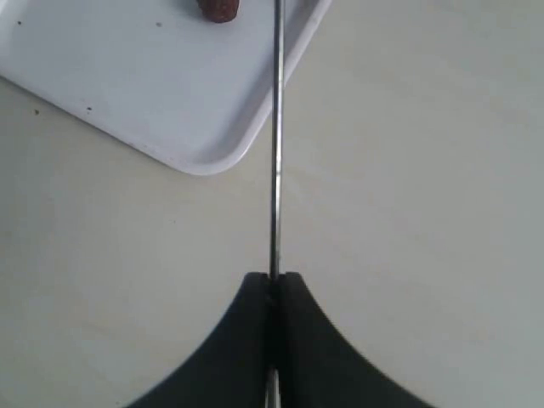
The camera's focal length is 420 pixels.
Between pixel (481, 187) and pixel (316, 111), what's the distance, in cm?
About 10.1cm.
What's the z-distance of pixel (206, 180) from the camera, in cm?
I'd estimate 24.2cm.
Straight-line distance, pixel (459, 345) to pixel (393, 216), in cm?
7.4cm or so.
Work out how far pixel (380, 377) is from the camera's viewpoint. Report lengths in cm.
I'd estimate 6.9cm.
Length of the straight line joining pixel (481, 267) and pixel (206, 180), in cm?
~15.8cm
